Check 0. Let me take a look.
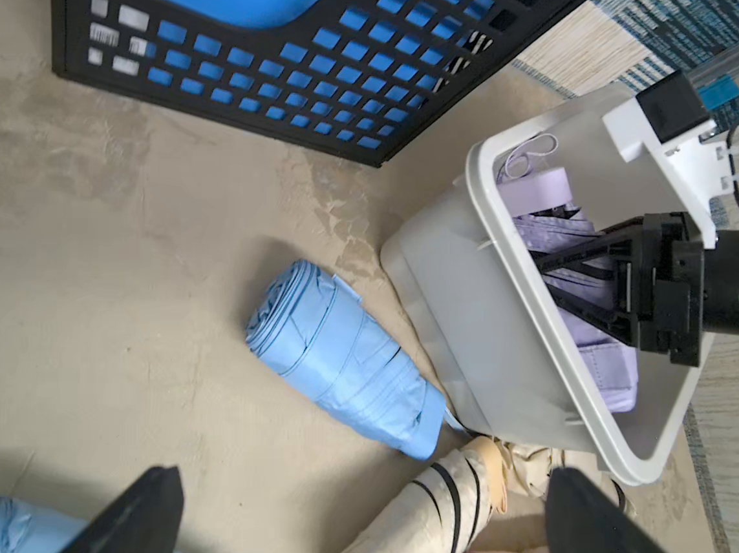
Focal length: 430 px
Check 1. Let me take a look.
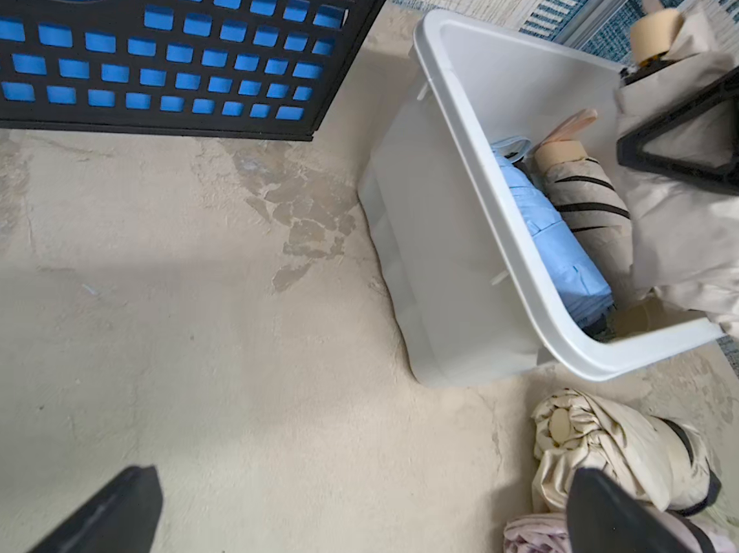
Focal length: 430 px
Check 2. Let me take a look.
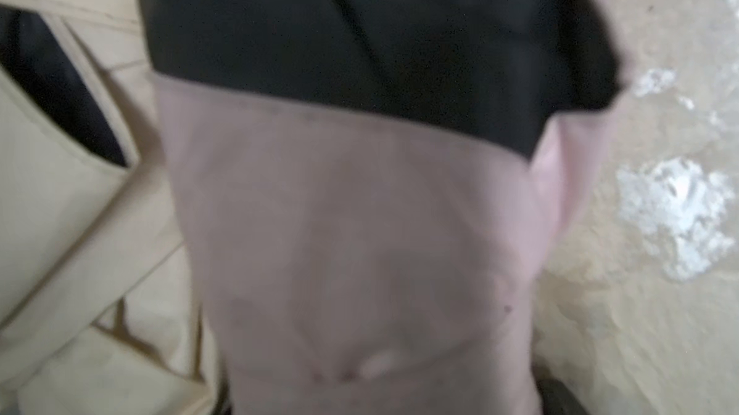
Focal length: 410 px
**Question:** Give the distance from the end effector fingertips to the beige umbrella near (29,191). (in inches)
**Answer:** ~3.2 inches

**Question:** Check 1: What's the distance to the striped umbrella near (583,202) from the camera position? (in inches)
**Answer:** ~15.2 inches

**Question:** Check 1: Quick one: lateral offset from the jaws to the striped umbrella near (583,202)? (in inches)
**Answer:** right 7.6 inches

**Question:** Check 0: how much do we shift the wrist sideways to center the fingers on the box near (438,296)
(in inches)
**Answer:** right 2.1 inches

